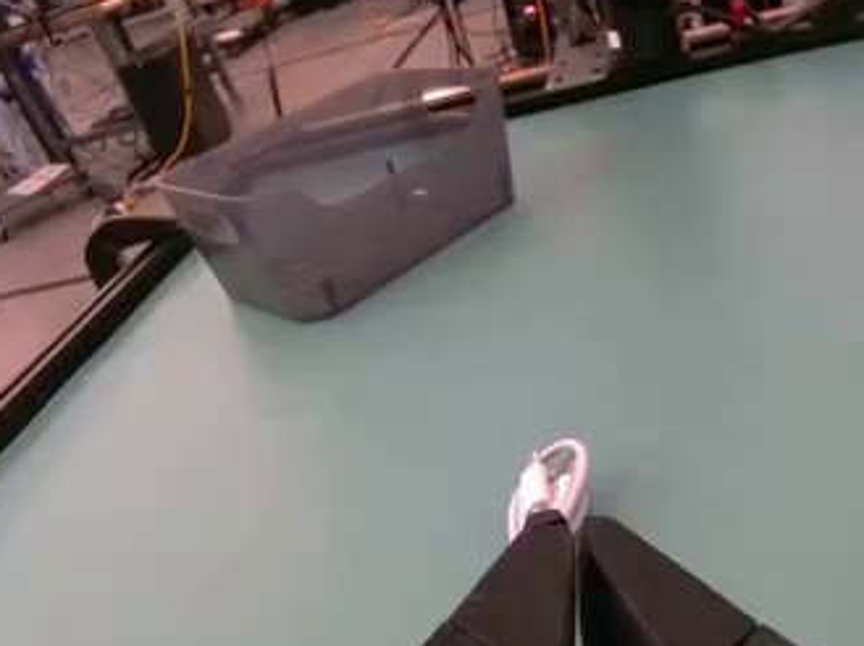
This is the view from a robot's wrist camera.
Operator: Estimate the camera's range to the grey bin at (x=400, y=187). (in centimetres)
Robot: It's about 54.7 centimetres away.
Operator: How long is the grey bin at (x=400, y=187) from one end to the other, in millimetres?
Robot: Best guess, 217 millimetres.
